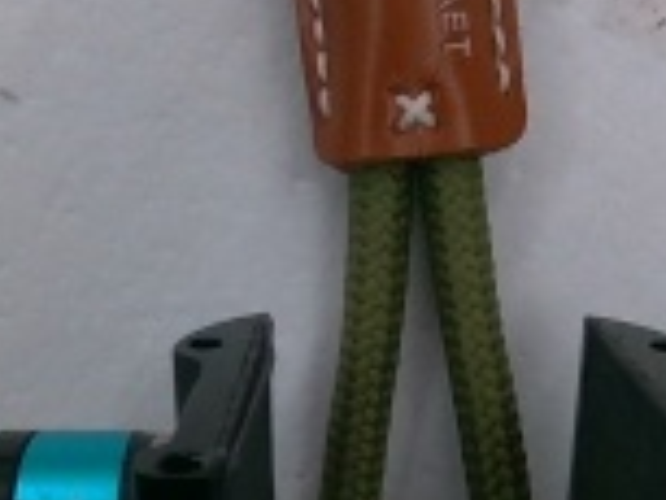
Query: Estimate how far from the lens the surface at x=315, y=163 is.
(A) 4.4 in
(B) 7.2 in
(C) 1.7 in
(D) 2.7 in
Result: (A) 4.4 in
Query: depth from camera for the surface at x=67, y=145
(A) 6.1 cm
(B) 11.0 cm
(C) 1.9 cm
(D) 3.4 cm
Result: (B) 11.0 cm
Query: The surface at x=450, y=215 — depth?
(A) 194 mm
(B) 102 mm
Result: (B) 102 mm
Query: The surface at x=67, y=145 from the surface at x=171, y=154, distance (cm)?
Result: 1.2 cm.
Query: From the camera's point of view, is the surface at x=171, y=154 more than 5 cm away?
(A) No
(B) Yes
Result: (B) Yes
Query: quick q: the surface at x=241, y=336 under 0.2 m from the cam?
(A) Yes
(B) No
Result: (A) Yes
